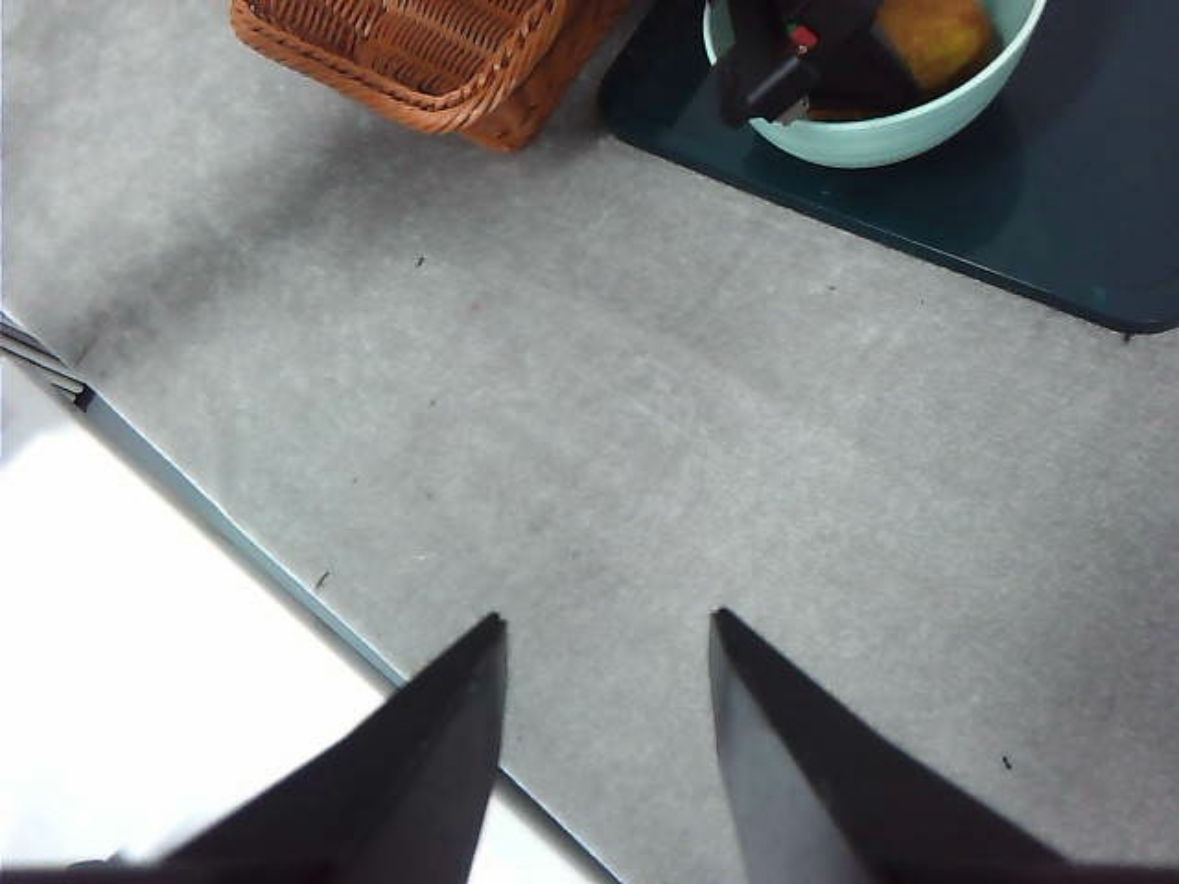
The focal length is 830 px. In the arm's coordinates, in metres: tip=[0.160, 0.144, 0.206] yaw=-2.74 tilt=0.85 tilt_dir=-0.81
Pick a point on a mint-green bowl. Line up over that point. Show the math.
Mint-green bowl: pixel (887, 139)
Spot straight below the gripper: (805, 733)
Offset right in the picture: about 0.053 m
Offset up in the picture: about 0.189 m
Picture right, in the arm's axes = (cos(yaw), sin(yaw)) = (cos(-2.74), sin(-2.74)) = (-0.920, -0.391)
Picture up, in the arm's axes = (-sin(yaw), cos(yaw)) = (0.391, -0.920)
Move = offset right * picture right + offset up * picture up = 0.053 * (-0.920, -0.391) + 0.189 * (0.391, -0.920) = (0.025, -0.195) m
Target = tip + move = (0.160, 0.144) + (0.025, -0.195) = (0.185, -0.051) m
Distance to move = sqrt(0.025^2 + (-0.195)^2) = 0.197 m
Already lined up (within 0.02 m)? 0.197 >= 0.02, so no
